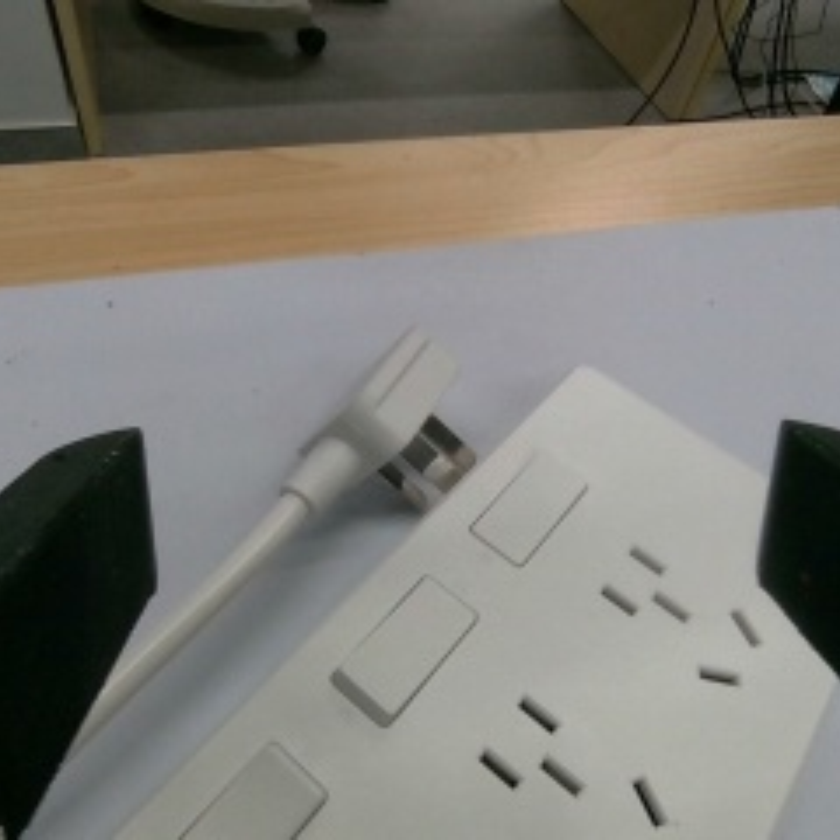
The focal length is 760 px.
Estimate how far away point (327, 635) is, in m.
0.146
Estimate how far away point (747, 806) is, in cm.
13.5
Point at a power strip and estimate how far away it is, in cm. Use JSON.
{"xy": [561, 684], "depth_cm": 14.5}
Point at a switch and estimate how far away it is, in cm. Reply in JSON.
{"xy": [397, 656], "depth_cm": 14.3}
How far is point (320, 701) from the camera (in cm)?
13.8
